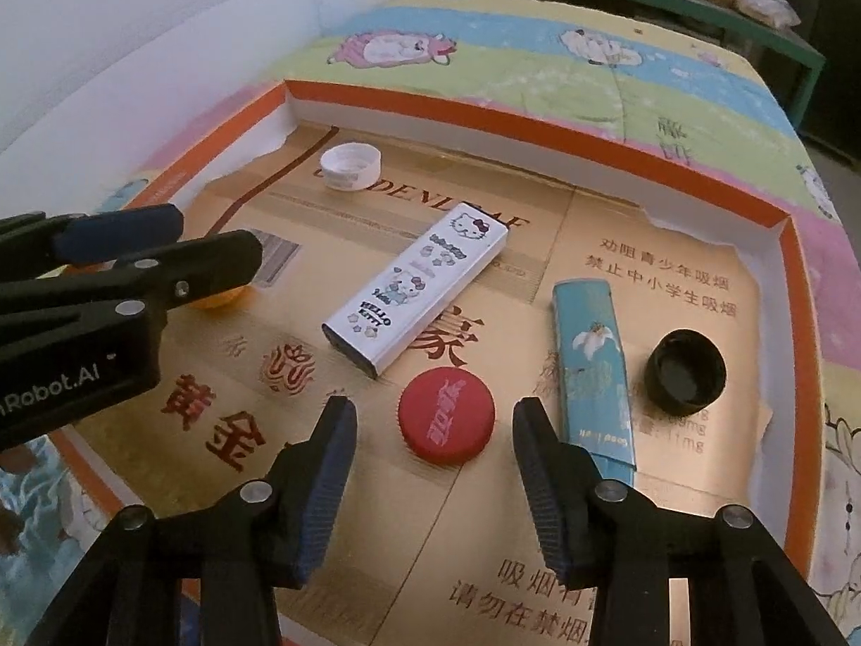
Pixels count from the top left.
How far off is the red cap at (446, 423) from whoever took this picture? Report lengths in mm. Approximately 124mm.
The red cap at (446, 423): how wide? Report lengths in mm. Roughly 29mm.
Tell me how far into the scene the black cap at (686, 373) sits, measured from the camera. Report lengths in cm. Depth: 13.6cm.
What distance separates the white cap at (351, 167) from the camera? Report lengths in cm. Somewhere near 20.9cm.
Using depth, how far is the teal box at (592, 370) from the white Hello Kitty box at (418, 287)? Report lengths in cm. My estimate is 6.6cm.
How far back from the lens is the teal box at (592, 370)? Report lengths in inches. The teal box at (592, 370) sits about 5.2in away.
